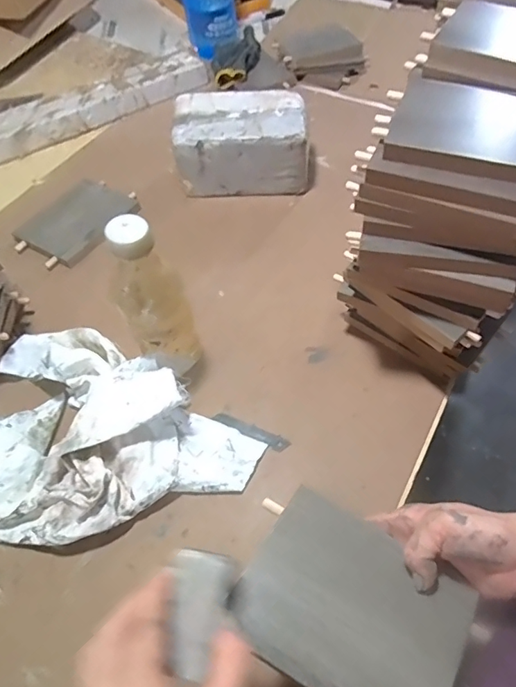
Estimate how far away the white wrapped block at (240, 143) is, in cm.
74.4
